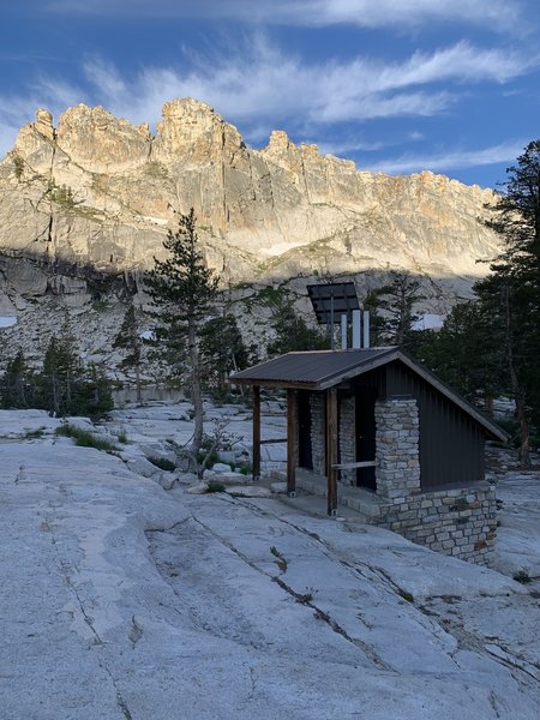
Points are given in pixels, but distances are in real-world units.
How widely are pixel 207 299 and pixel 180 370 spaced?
5150 millimetres

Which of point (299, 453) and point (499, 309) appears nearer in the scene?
point (299, 453)

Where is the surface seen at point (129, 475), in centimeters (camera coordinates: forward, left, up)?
(1395, 380, -312)

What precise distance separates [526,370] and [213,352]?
33.9 metres

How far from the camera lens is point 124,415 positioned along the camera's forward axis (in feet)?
122

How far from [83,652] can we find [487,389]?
29290 millimetres

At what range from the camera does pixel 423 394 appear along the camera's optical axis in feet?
43.0

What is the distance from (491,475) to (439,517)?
38.5ft

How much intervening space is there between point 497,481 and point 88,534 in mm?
18647

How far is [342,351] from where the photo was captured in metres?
15.2

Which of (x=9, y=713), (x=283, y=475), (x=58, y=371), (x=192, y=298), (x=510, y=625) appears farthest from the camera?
(x=58, y=371)

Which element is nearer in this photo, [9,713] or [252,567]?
[9,713]

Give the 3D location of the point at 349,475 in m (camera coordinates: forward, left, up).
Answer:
(14.52, -2.24, -3.25)

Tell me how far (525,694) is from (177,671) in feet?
12.4

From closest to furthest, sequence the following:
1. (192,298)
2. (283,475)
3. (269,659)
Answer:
(269,659), (283,475), (192,298)

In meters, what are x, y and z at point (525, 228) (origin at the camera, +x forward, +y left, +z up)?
(28.89, -14.22, 7.33)

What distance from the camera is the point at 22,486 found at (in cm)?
1134

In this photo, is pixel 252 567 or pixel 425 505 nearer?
pixel 252 567

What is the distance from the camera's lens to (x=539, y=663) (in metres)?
6.87

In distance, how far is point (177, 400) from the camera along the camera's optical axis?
51.9 metres

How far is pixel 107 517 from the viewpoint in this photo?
9.54 m

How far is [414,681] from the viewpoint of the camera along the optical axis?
5.10 m

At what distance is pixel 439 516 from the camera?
1298cm
